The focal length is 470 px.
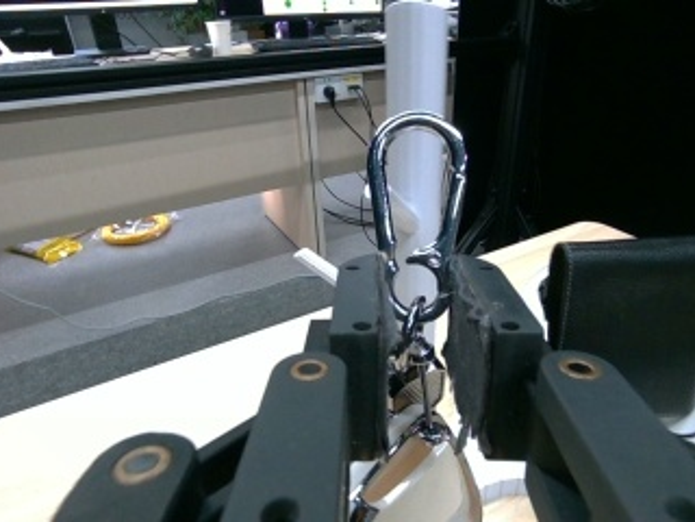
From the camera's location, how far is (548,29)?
46.74 inches

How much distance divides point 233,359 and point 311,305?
1.156 meters

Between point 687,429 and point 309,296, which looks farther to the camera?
point 309,296

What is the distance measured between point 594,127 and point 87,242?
182.6cm

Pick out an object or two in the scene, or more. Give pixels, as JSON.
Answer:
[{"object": "silver metal carabiner", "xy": [418, 205]}]

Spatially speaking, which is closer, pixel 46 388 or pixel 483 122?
pixel 46 388

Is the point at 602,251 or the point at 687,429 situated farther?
the point at 687,429

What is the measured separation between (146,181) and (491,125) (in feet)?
3.288

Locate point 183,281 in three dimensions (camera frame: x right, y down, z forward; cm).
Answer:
(-55.8, 7.1, 165.3)

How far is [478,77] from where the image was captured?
134.8 cm

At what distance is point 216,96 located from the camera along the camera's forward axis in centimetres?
125.0

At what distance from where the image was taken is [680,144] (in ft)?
3.090

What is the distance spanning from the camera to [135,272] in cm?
171.3

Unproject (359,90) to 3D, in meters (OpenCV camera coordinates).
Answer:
(0.038, -0.513, 1.418)

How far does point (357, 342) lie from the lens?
0.076 metres

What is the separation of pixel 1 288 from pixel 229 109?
1.036 m

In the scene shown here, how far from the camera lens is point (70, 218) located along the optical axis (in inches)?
47.28

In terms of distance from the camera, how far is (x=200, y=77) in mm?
1118
